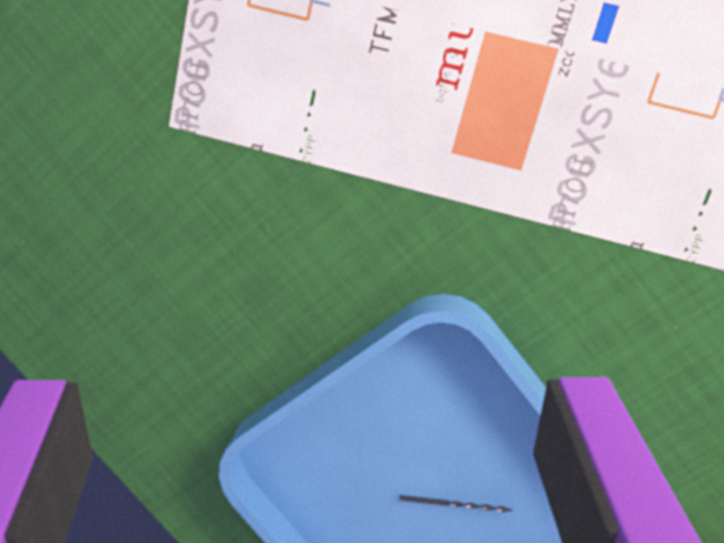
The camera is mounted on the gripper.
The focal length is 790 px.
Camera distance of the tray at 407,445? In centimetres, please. 41.4
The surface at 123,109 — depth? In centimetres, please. 38.3
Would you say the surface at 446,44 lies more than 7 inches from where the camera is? Yep.
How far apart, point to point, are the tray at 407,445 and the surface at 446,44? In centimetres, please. 20.2
